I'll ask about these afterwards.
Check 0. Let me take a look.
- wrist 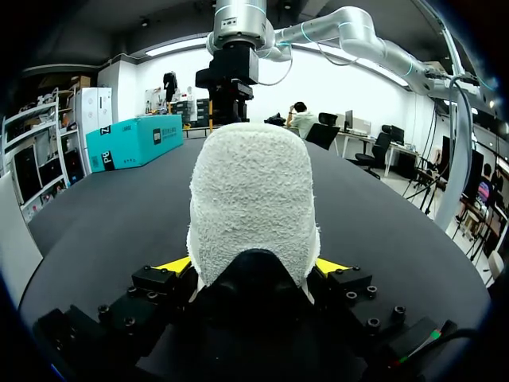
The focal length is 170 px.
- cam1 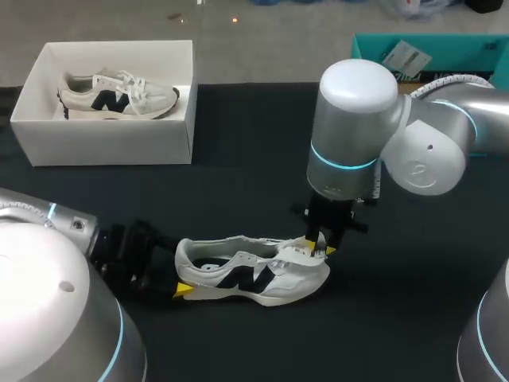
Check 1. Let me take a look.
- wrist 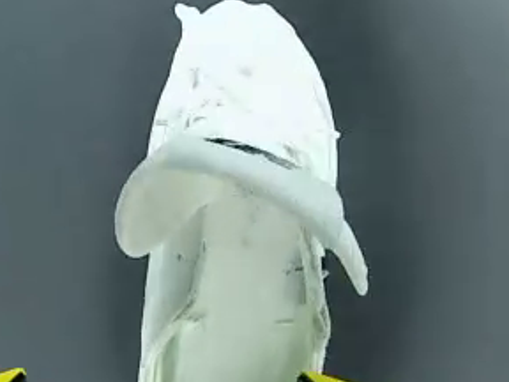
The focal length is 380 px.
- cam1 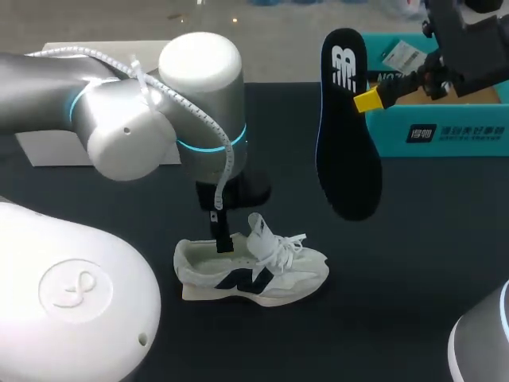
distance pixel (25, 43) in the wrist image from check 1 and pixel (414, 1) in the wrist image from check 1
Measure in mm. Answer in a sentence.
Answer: My estimate is 333 mm.
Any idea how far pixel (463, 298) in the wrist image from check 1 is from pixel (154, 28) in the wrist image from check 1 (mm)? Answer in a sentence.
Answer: It comes to 308 mm.
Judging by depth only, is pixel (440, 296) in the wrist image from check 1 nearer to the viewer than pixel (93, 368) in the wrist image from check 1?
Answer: nope
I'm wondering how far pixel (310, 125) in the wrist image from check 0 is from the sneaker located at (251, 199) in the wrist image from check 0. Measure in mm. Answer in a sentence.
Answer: That's roughly 2398 mm.
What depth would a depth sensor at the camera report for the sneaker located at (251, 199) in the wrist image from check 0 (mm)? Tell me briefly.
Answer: Around 73 mm.
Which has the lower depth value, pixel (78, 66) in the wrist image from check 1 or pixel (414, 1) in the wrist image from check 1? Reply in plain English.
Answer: Pixel (78, 66) in the wrist image from check 1, by the look of it.
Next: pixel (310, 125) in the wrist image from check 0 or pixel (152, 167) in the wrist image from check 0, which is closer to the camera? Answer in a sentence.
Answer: It's pixel (152, 167) in the wrist image from check 0.
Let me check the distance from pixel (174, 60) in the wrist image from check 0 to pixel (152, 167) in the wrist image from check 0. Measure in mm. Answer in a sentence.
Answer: My estimate is 3563 mm.
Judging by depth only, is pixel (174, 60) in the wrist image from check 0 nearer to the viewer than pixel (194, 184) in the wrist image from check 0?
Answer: nope
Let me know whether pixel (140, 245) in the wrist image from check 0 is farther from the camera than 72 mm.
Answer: yep
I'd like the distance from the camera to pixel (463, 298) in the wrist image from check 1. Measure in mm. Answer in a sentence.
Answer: I'd estimate 259 mm.
